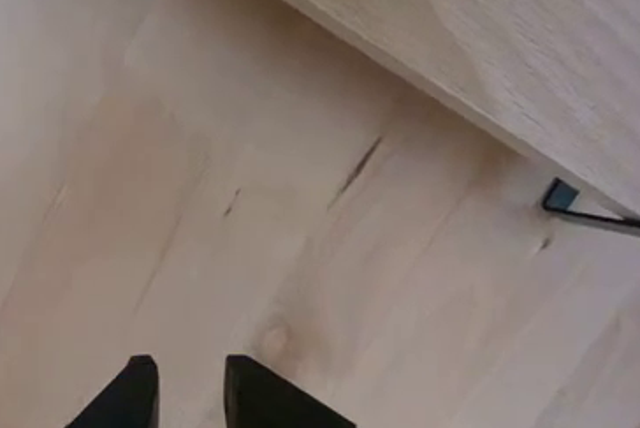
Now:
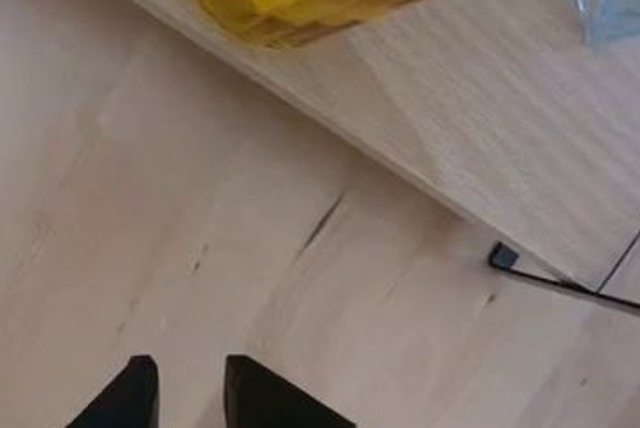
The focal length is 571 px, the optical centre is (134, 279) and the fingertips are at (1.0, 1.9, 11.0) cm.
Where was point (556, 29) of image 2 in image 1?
out of view
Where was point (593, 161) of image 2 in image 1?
out of view
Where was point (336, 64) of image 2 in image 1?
out of view
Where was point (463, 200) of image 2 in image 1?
[518, 129]
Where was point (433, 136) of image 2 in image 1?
[486, 59]
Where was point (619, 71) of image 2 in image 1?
out of view
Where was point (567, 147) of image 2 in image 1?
[638, 66]
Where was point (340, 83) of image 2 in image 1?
[384, 4]
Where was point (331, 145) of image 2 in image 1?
[372, 80]
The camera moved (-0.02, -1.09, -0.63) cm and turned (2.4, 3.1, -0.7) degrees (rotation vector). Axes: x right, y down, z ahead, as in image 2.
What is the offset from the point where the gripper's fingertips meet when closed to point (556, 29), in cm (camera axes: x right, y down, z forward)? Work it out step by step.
In image 1: out of view, so can't triangulate
Depth ≈ 17.7 cm
Right of the camera ≈ 13.3 cm
Down from the camera ≈ -7.9 cm
From the fingertips = (right, down, depth) - fingertips = (13.3, -7.9, 17.7) - (1.0, 1.9, 11.0) = (12.3, -9.8, 6.7) cm
Is that point where the fingertips would close? no
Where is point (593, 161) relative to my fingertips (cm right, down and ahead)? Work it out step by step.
In image 1: out of view, so can't triangulate
Depth ≈ 19.0 cm
Right of the camera ≈ 15.5 cm
Down from the camera ≈ -4.0 cm
From the fingertips = (right, down, depth) - fingertips = (15.5, -4.0, 19.0) - (1.0, 1.9, 11.0) = (14.5, -5.9, 8.0) cm
Is that point where the fingertips would close? no
